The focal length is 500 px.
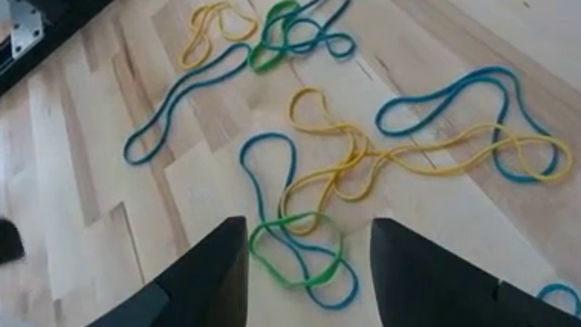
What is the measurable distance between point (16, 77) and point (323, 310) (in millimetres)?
499

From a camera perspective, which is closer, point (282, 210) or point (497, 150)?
point (497, 150)

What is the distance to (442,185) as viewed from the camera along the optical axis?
289mm

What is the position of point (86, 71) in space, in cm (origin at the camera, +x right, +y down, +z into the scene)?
(-22.2, -10.1, 52.5)

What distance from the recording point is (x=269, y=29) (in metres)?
0.42

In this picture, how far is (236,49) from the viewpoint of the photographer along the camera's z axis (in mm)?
426

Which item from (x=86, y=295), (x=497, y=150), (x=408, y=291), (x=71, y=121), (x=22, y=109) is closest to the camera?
(x=408, y=291)

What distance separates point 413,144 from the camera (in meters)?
0.31

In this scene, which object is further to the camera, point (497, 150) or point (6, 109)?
point (6, 109)

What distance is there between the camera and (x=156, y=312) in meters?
0.07

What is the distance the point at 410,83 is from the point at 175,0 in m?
0.29

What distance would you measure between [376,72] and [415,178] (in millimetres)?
88

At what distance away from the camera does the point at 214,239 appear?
93mm

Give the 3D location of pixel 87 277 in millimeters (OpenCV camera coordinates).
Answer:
(-160, 90, 385)

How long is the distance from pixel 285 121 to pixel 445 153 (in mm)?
120

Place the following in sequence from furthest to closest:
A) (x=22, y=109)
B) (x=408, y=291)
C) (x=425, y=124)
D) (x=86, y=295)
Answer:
1. (x=22, y=109)
2. (x=86, y=295)
3. (x=425, y=124)
4. (x=408, y=291)

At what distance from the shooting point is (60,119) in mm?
503

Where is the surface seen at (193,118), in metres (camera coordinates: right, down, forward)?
(-0.082, -0.038, 0.412)

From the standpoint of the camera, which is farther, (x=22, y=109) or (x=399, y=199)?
(x=22, y=109)

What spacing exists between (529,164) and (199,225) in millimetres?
217

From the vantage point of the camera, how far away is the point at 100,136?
46.0cm

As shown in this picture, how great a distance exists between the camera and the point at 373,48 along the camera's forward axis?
358 millimetres

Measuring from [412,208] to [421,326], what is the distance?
0.706 ft
